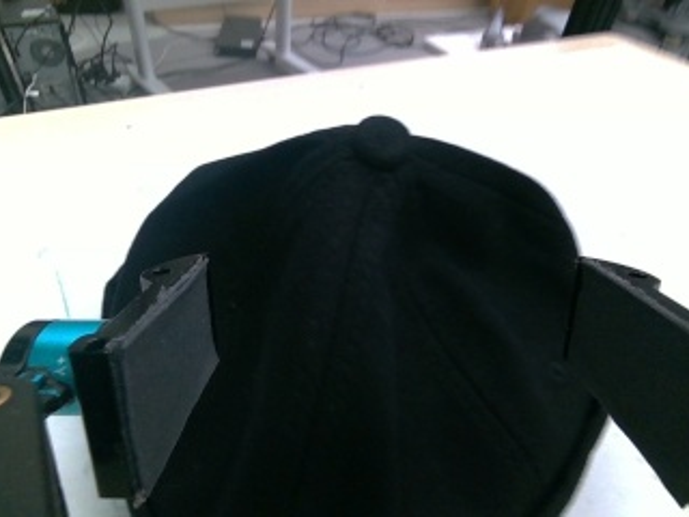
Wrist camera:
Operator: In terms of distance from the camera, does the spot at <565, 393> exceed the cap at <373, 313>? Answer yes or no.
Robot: Yes
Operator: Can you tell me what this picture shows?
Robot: A black cap sits on a white table between the dark jaws of a gripper, with cables and equipment on the floor in the background.
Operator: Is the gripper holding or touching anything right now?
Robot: Its jaws are on either side of a black cap, though it's hard to tell whether they are gripping it.
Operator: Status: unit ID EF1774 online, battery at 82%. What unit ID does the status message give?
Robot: EF1774
